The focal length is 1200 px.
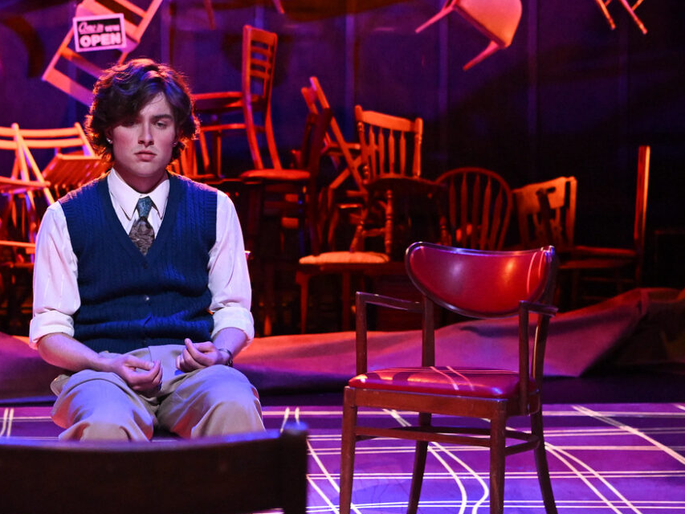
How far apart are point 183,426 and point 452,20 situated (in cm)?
598

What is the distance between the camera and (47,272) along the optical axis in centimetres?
269

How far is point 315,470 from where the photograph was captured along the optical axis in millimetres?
4273

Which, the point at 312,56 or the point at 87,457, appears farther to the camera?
the point at 312,56

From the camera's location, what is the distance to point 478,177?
25.1 feet

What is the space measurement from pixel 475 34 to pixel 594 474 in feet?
14.7

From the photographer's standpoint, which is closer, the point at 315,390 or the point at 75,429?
the point at 75,429

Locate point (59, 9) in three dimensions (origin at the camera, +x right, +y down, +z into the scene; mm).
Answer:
(-1904, -1668, 7908)

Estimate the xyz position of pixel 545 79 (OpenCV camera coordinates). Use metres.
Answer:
(1.36, -1.20, 8.21)

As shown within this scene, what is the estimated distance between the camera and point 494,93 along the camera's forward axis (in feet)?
26.9

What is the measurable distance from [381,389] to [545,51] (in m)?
5.23

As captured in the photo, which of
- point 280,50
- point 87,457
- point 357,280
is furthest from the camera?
point 280,50

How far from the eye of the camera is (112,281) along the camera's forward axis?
2715 millimetres

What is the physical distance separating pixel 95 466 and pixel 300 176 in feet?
18.5

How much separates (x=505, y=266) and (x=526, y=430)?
186 centimetres

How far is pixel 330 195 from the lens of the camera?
24.8ft

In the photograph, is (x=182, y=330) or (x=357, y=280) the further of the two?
(x=357, y=280)

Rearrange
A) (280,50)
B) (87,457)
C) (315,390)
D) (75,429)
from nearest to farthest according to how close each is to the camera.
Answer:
(87,457) → (75,429) → (315,390) → (280,50)

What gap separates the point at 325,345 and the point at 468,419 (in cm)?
98

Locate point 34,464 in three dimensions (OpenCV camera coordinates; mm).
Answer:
(-309, 208, 1202)

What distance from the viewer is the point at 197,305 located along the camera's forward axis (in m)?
2.81

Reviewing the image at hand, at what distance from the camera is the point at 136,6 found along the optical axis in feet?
26.2

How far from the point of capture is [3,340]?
572 cm
